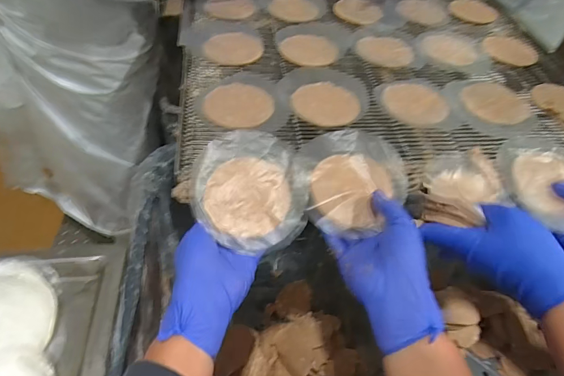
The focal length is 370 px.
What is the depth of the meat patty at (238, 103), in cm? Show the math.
Edge pixels: (201, 105), (274, 105)
Physical span ≈ 9.3 cm
Span in the image = 274 - 201 = 73 px
Depth = focal length × physical span / span in the image = 370 × 9.3 / 73 = 47.1 cm
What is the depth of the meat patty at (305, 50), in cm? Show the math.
Edge pixels: (278, 50), (339, 50)
Physical span ≈ 9.5 cm
Span in the image = 339 - 278 = 61 px
Depth = focal length × physical span / span in the image = 370 × 9.5 / 61 = 57.6 cm
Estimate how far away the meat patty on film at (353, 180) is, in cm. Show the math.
Edge pixels: (302, 183), (408, 183)
Physical span ≈ 11.4 cm
Span in the image = 408 - 302 = 106 px
Depth = focal length × physical span / span in the image = 370 × 11.4 / 106 = 39.8 cm
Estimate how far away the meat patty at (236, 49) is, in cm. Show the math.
Edge pixels: (202, 49), (264, 49)
Physical span ≈ 9.4 cm
Span in the image = 264 - 202 = 62 px
Depth = focal length × physical span / span in the image = 370 × 9.4 / 62 = 56.1 cm
